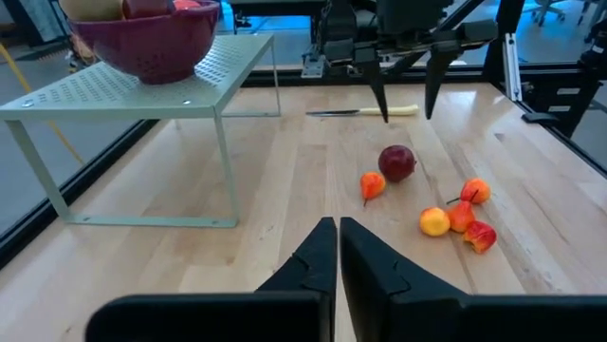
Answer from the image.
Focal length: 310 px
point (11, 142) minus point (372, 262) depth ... 236.9cm.
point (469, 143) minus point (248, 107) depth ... -16.0cm.
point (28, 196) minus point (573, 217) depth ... 149.9cm.
